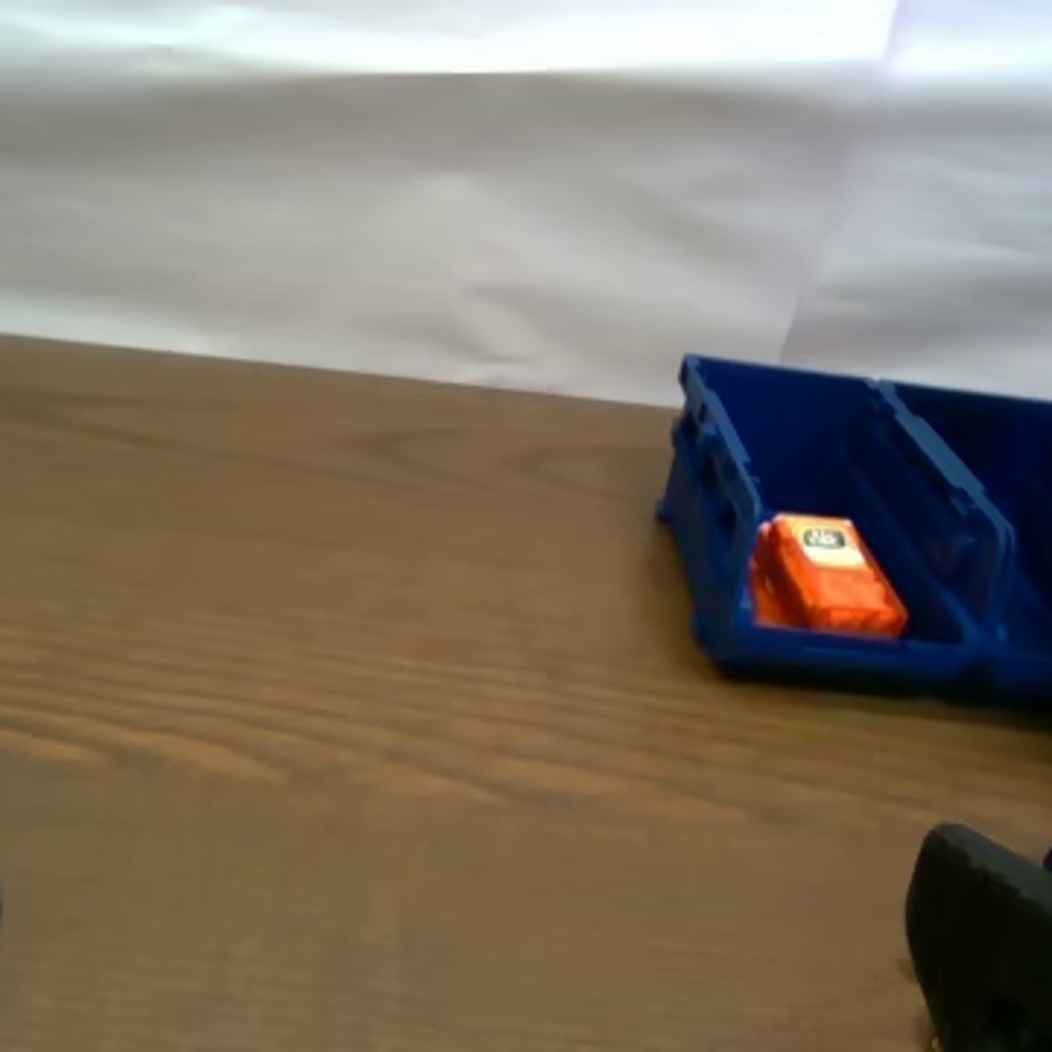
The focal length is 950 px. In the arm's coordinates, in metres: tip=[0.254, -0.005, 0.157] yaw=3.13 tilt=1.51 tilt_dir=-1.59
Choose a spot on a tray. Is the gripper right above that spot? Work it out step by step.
Tray: at (995, 571)
Spot straight below the gripper: below the picture
Error right in the picture: about 0.209 m
Error up in the picture: about 0.246 m
Picture right, in the arm's axes = (cos(yaw), sin(yaw)) = (cos(3.13), sin(3.13)) = (-1.000, 0.012)
Picture up, in the arm's axes = (-sin(yaw), cos(yaw)) = (-0.012, -1.000)
Move = error right * picture right + error up * picture up = 0.209 * (-1.000, 0.012) + 0.246 * (-0.012, -1.000) = (-0.212, -0.243) m
New position = tip + move = (0.254, -0.005) + (-0.212, -0.243) = (0.042, -0.248) m
Length of the move = sqrt((-0.212)^2 + (-0.243)^2) = 0.322 m
Lined up (within 0.02 m)? 0.322 >= 0.02, so no
